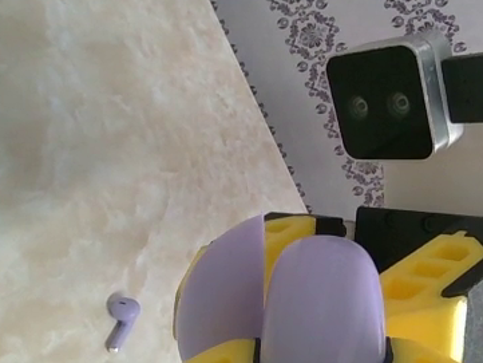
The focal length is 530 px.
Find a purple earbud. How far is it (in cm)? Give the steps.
Position in the image: (125, 310)
Edges: (122, 343), (124, 298)
Size in the image = sqrt((124 - 122)^2 + (343 - 298)^2) = 45 px
Physical size: about 2.6 cm
Depth = focal length * physical size / size in the image = 530 * 2.6 / 45 = 30.6 cm
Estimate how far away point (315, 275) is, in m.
0.085
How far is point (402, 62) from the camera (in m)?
0.174
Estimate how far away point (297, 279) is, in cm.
8.5
